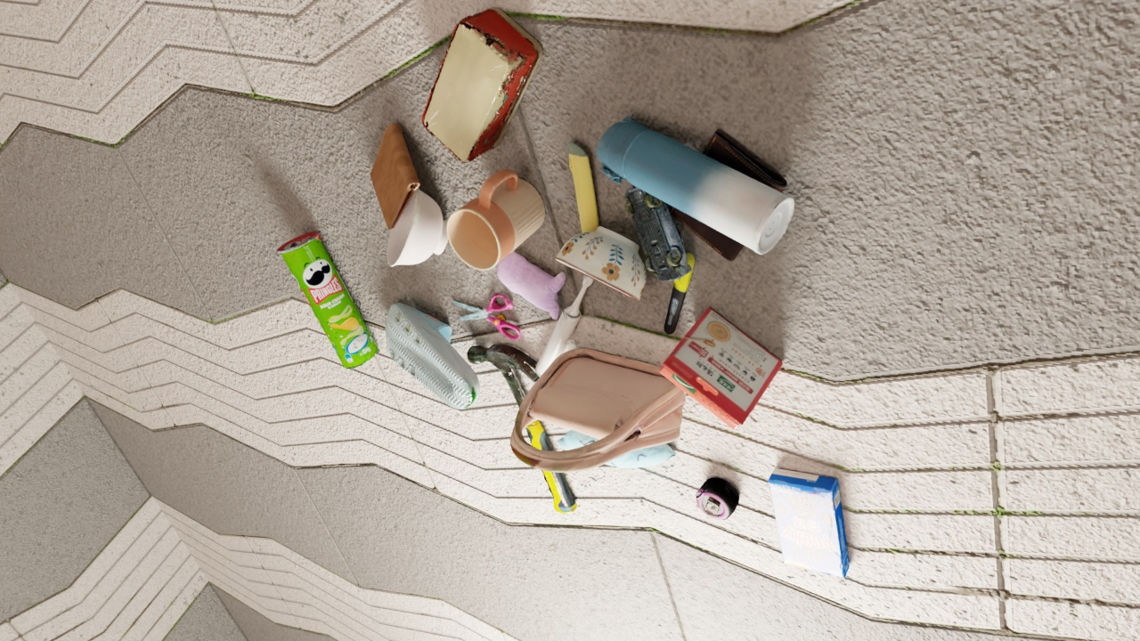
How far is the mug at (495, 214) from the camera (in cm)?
102.5
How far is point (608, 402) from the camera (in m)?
0.998
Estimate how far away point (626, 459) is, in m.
1.127
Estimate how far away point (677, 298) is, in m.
0.993
